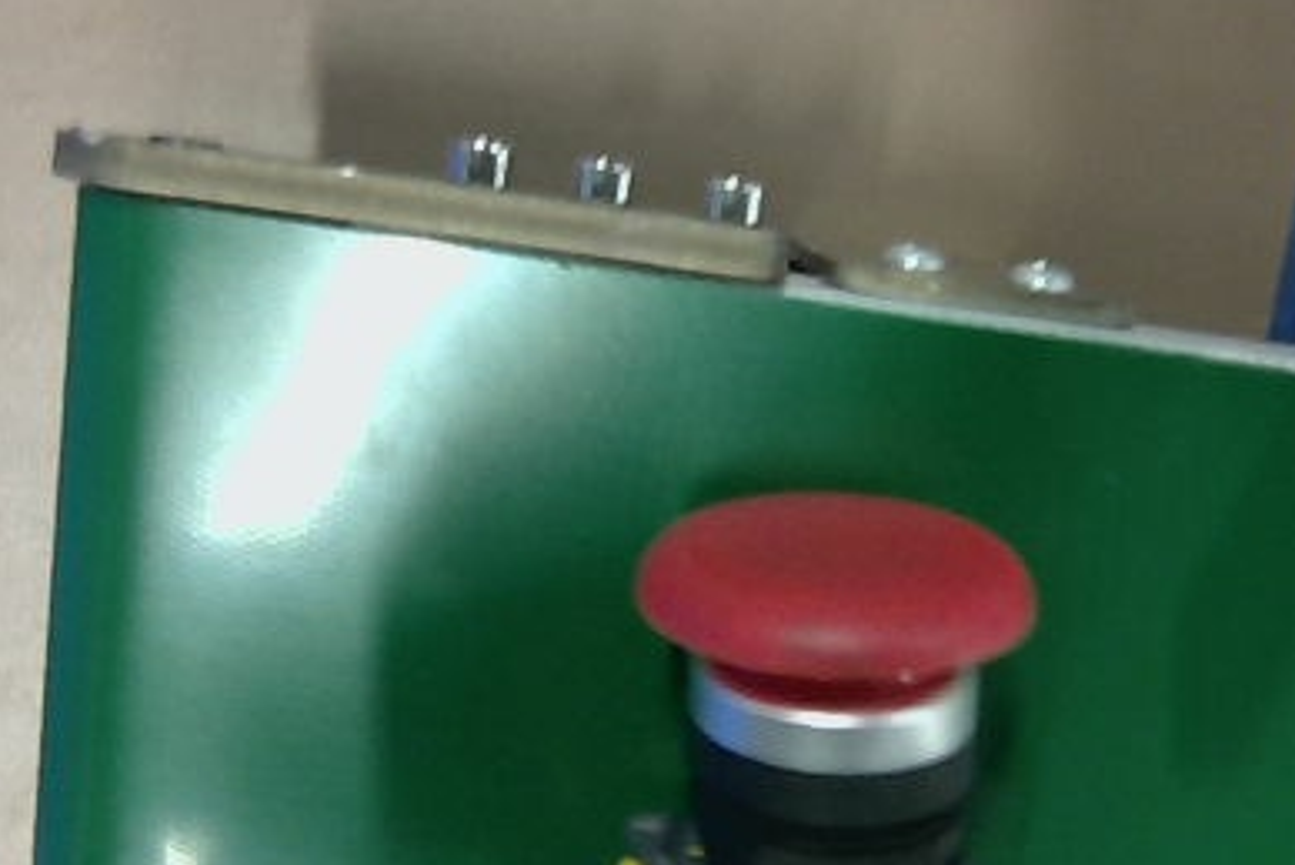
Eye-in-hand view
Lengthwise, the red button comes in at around 4 centimetres.
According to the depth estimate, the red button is 16 centimetres from the camera.
